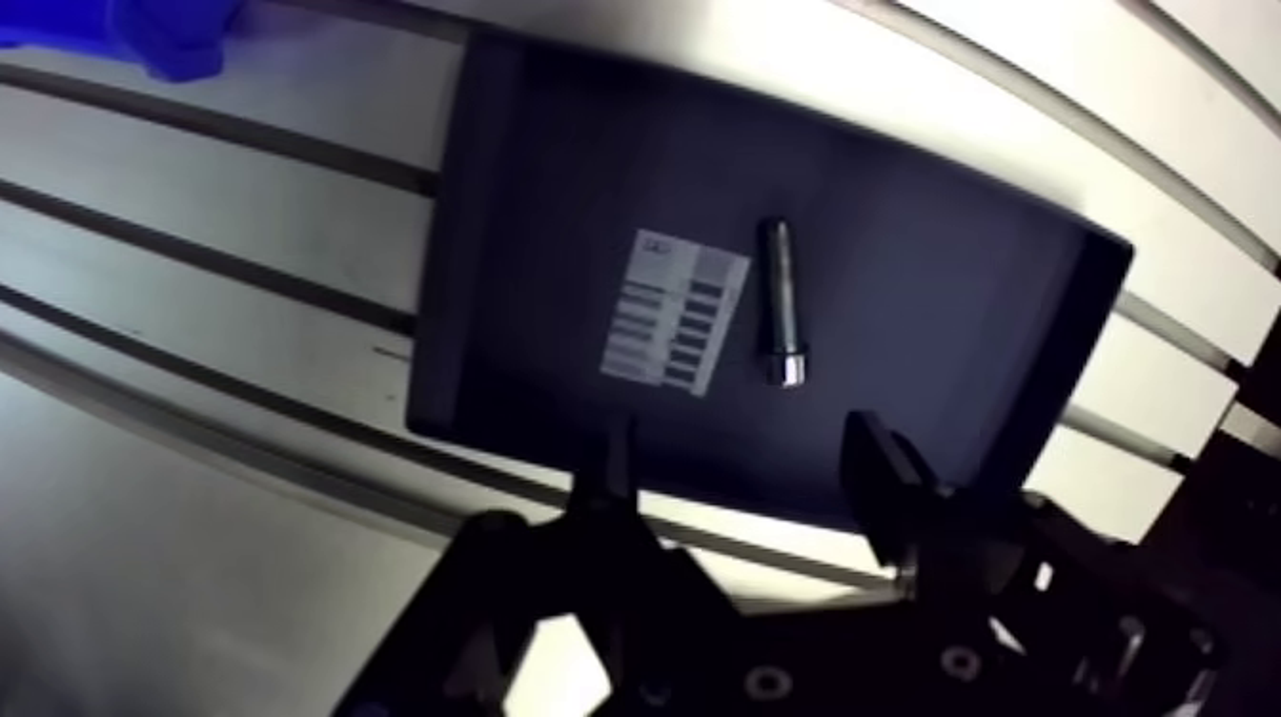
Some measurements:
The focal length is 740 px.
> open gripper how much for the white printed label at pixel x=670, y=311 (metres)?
0.036 m
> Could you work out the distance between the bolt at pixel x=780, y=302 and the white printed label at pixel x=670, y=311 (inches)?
1.4 in
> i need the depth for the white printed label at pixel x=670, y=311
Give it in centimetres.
23.0 cm
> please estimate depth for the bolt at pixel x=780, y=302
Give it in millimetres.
217 mm
